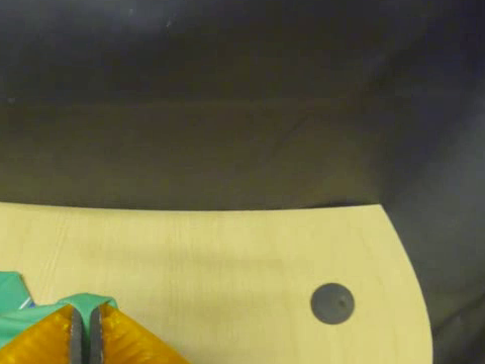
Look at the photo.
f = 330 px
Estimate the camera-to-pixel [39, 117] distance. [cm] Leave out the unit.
21.1

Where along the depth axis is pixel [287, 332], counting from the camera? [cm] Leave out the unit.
27.8

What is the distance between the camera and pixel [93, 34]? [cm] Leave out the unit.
17.1

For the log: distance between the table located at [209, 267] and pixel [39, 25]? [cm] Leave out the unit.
28.3

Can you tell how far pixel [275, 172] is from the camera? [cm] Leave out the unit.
33.3

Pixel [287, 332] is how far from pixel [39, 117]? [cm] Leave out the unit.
31.0

